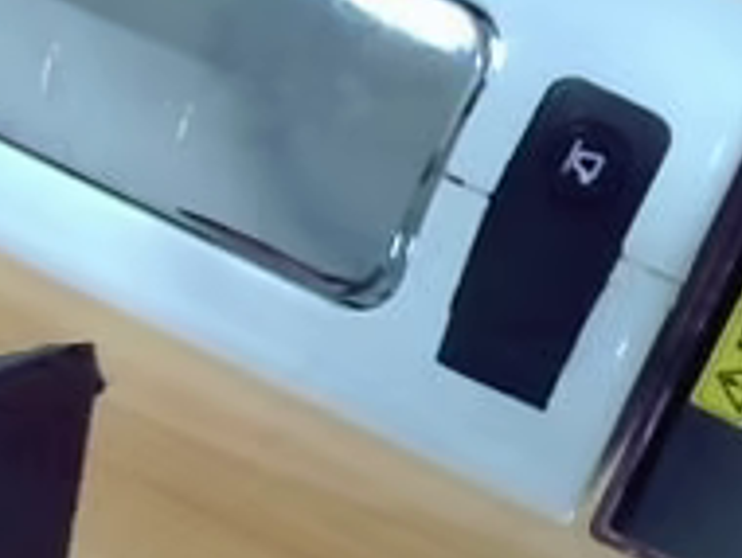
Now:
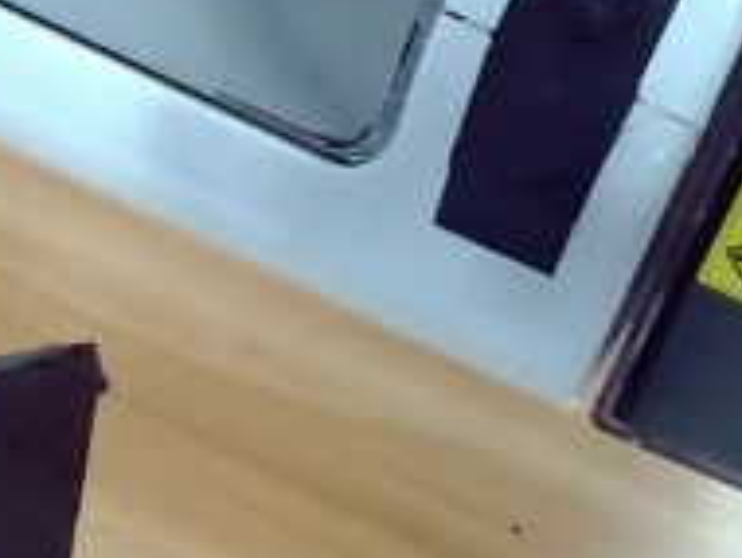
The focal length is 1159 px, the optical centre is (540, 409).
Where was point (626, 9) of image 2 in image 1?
[611, 175]
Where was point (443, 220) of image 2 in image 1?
[444, 359]
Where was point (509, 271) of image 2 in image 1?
[505, 405]
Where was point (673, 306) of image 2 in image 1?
[668, 427]
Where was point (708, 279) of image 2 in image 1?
[700, 400]
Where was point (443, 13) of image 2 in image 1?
[445, 178]
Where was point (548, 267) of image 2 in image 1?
[541, 402]
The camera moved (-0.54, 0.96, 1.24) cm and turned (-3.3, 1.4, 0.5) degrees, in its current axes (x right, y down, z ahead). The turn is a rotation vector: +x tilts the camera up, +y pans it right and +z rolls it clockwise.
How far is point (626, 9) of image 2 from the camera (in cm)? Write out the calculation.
Same point in image 1: (611, 175)
Lens distortion: small
With the camera's turn undone = (611, 175) rotated by (3.3, -1.4, -0.5) degrees = (581, 104)
Shift in y = 104 - 9 = 95 px
Pixels from centre = 104 - 409 = -305 px
Depth = (focal length × move down - pixels from centre × move ahead) / shift = (1159 × 0.96 - (-305) × 1.24) / 95 = (1112.64 - (-378.2)) / 95 = 1490.84 / 95 = 15.7 cm
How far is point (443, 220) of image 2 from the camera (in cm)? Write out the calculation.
Same point in image 1: (444, 359)
Lens distortion: small
With the camera's turn undone = (444, 359) rotated by (3.3, -1.4, -0.5) degrees = (414, 293)
Shift in y = 293 - 220 = 73 px
Pixels from centre = 293 - 409 = -116 px
Depth = (focal length × move down - pixels from centre × move ahead) / shift = (1159 × 0.96 - (-116) × 1.24) / 73 = (1112.64 - (-143.84)) / 73 = 1256.48 / 73 = 17.2 cm
